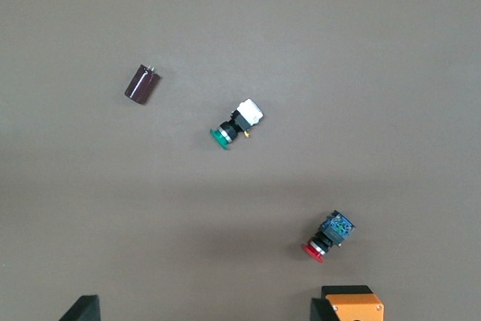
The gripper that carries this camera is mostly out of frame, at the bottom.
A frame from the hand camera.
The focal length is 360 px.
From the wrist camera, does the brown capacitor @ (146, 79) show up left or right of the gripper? Left
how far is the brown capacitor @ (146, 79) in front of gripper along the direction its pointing 14.8 inches
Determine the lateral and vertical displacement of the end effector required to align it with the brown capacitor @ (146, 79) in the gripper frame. 4.3 inches left and 6.2 inches up
